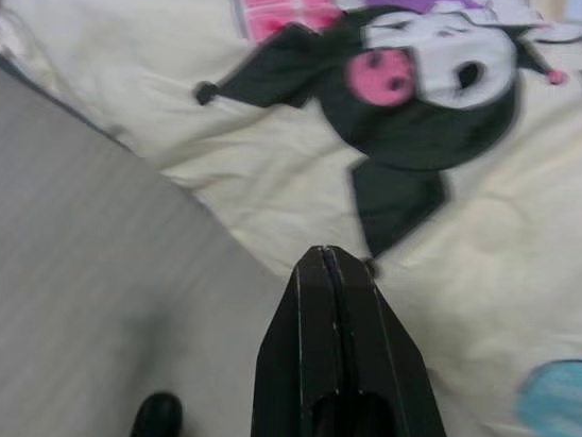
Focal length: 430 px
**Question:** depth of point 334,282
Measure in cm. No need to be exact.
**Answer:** 9 centimetres or so.

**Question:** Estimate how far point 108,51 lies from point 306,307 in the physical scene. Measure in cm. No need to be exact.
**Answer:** About 32 centimetres, straight-line.

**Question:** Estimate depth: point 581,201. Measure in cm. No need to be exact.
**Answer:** I'd estimate 25 centimetres.

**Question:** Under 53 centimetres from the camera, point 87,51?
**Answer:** yes

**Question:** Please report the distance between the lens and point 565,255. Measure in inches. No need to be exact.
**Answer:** Its depth is about 10 inches.

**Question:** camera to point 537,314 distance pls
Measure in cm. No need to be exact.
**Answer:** 27 centimetres or so.

